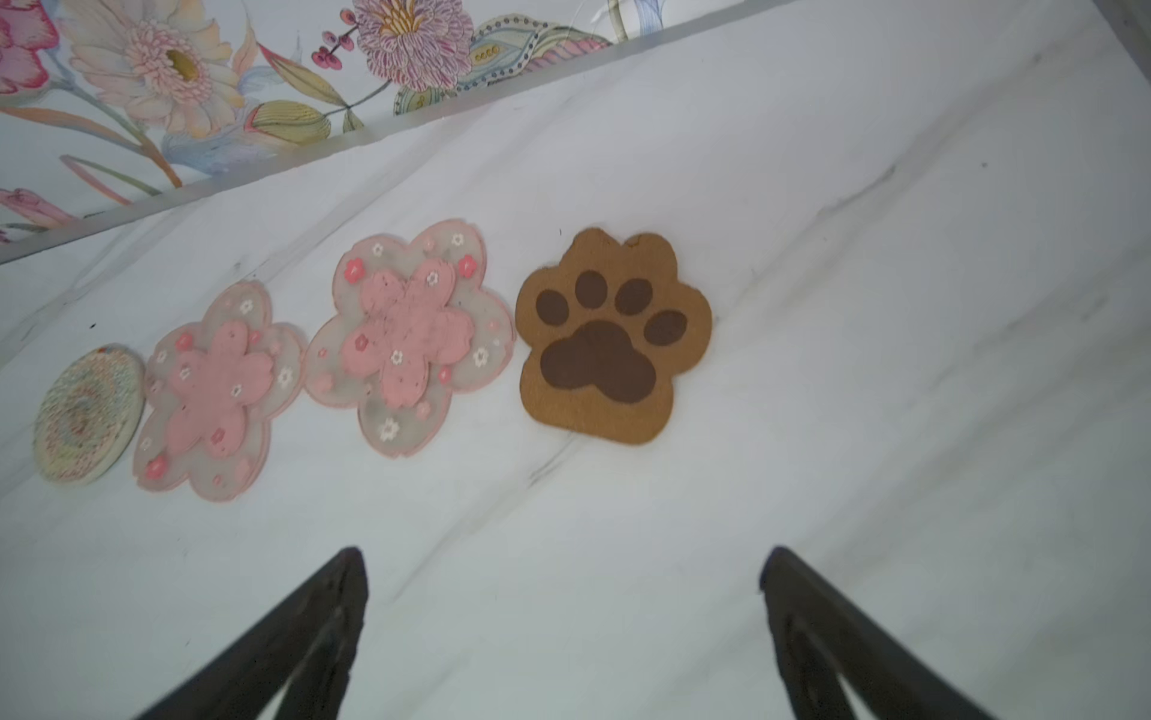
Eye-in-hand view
> the depth at the brown paw coaster? In inches, please. Roughly is fine. Leave out the unit.
9
> For a two-finger grasp, how wide is the brown paw coaster? In inches, please. Roughly is fine. Leave out the unit.
5
